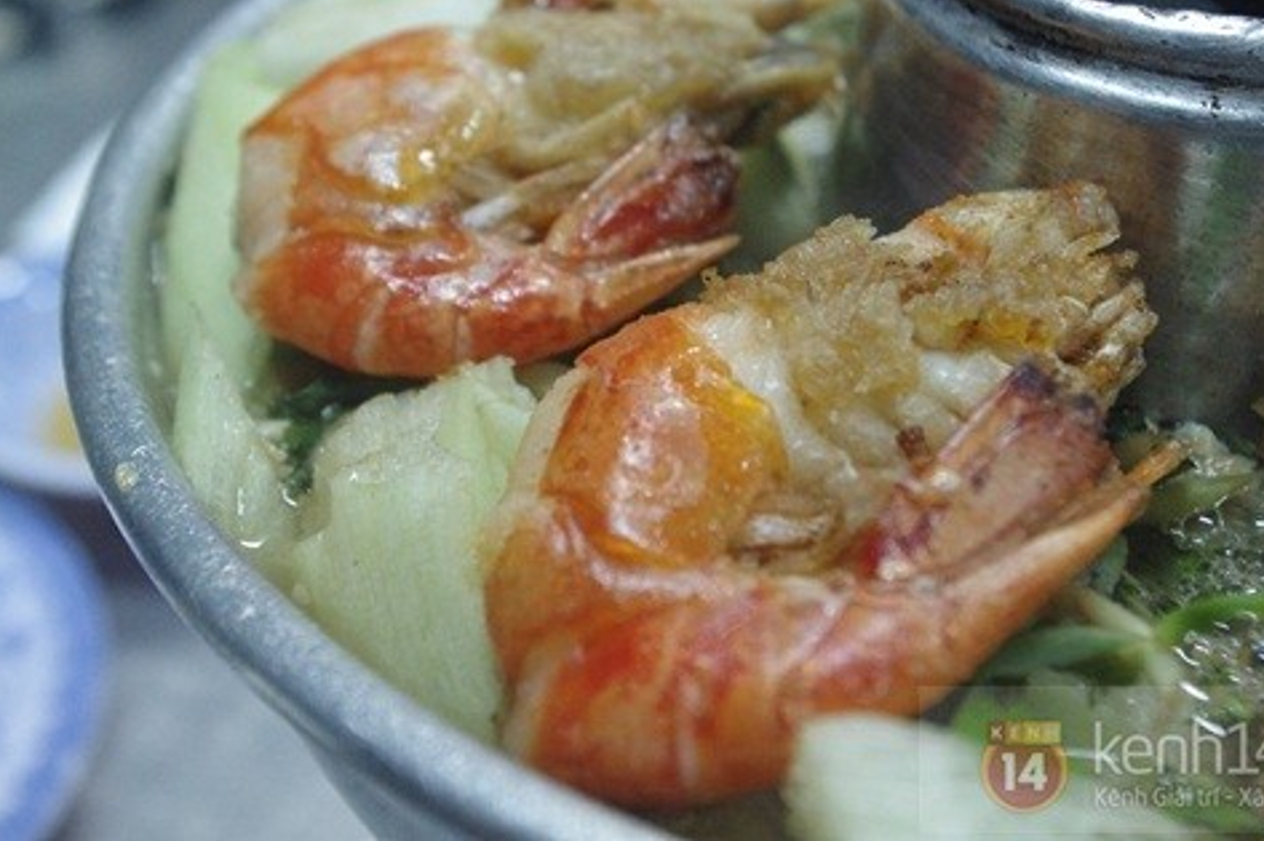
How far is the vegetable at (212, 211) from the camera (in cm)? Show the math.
Edges: (245, 41), (230, 373)
Real size ≈ 4.5 cm
Apparent size = sqrt((245 - 230)^2 + (373 - 41)^2) = 332 px
Focal length ≈ 2050 px
Distance = focal length * real size / apparent size = 2050 * 4.5 / 332 = 27.8 cm
